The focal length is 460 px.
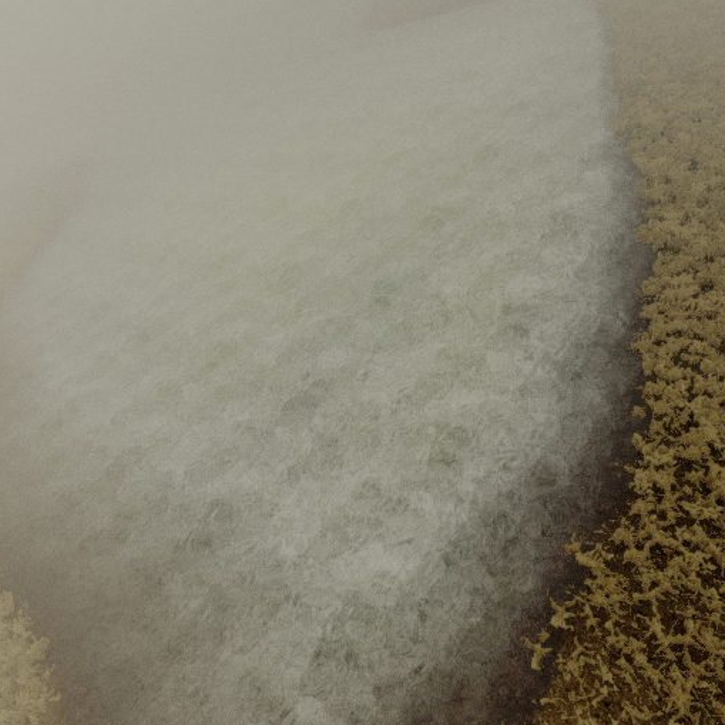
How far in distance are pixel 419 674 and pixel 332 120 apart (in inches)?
1308

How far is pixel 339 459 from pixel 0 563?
11.7 metres

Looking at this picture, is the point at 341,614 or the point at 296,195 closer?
the point at 341,614

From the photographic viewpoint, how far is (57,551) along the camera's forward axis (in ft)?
46.3

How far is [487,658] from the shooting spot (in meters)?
9.72

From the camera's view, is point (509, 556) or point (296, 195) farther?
point (296, 195)

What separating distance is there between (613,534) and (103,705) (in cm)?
1233

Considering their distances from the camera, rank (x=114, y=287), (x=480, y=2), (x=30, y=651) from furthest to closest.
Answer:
(x=480, y=2) → (x=114, y=287) → (x=30, y=651)

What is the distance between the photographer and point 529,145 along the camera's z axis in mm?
21897

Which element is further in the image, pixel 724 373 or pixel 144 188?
pixel 144 188

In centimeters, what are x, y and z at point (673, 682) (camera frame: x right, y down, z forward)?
(533, 554, 882)

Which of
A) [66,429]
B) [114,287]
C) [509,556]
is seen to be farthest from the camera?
[114,287]

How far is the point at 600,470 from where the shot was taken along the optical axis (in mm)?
11408

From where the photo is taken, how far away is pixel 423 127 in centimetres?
2694

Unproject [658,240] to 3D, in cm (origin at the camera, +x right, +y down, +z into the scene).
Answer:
(939, -398, 1522)

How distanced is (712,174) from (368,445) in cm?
1501

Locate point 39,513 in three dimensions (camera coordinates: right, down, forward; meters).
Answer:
(-11.32, 5.24, 15.35)

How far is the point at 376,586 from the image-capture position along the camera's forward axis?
11.2 metres

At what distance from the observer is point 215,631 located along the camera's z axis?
450 inches

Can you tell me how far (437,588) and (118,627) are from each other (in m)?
8.47
